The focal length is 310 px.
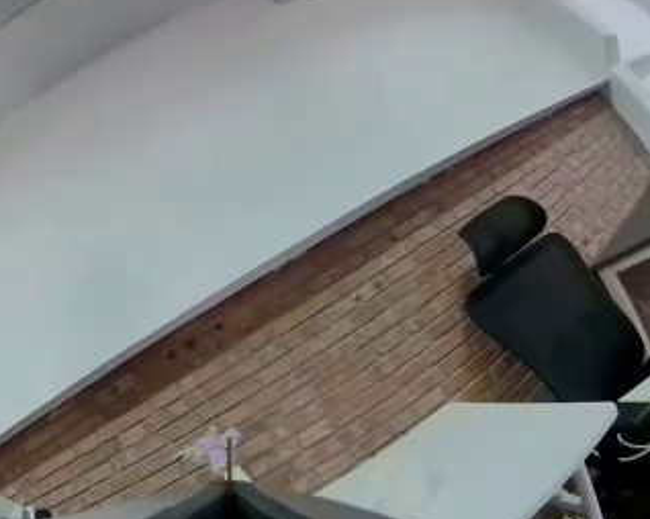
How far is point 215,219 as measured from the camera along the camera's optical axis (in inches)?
39.62

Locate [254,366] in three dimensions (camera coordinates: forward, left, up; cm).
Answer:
(95.5, 22.2, -35.0)

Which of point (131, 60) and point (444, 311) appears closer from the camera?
point (444, 311)

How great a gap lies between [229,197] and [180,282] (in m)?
0.348

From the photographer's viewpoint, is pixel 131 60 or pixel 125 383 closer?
pixel 125 383

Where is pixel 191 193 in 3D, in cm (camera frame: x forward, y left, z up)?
(104.3, 45.8, 25.3)

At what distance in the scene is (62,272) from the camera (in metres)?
0.861

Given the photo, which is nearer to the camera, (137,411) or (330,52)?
(137,411)

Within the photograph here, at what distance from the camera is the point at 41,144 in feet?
3.677

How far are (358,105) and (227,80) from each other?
58.1cm

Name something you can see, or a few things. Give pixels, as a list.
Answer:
- black office chair [573,323]

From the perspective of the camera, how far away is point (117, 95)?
127.1 cm

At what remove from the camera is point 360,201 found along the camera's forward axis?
3.598 feet

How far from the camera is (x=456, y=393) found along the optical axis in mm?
1007

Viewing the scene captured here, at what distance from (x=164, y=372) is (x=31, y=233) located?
832mm

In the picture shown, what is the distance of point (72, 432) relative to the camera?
0.747m

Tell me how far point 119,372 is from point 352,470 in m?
0.881

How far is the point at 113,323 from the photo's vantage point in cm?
81.4
